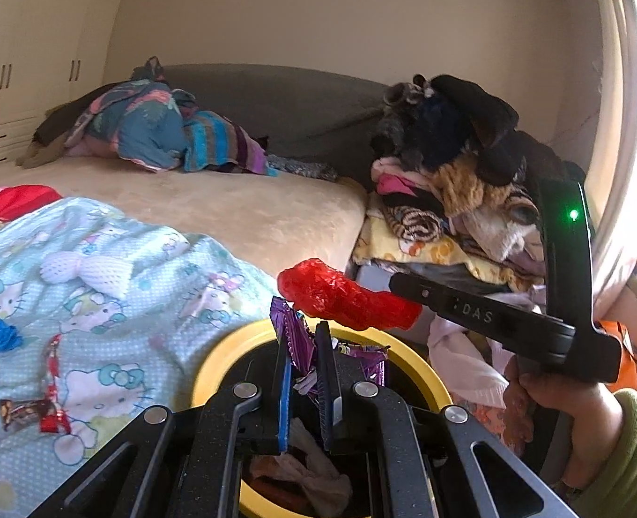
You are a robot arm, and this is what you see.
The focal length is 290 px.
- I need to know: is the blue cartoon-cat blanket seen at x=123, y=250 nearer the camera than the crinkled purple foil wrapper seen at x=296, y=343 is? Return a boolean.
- false
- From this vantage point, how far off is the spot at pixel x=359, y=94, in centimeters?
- 141.6 cm from the camera.
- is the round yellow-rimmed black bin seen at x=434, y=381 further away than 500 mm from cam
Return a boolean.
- false
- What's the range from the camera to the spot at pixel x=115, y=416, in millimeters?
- Depth: 178 mm.
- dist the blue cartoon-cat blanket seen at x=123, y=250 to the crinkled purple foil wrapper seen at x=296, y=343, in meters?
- Approximately 0.414 m.
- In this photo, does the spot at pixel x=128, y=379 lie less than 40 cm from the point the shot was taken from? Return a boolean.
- true
